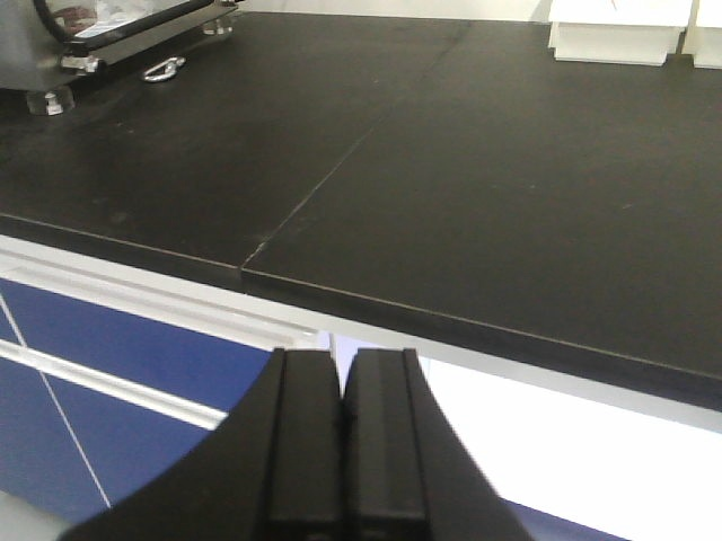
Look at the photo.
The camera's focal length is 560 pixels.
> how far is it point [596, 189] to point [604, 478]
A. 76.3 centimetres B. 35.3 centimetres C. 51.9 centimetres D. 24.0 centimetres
A. 76.3 centimetres
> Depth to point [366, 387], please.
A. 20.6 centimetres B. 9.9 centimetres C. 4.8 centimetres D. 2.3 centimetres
B. 9.9 centimetres
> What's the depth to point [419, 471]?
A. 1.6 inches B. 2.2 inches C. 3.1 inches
C. 3.1 inches
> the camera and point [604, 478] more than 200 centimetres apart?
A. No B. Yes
A. No
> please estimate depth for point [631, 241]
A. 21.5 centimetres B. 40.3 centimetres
B. 40.3 centimetres
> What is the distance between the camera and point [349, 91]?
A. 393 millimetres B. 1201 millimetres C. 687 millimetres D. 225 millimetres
C. 687 millimetres
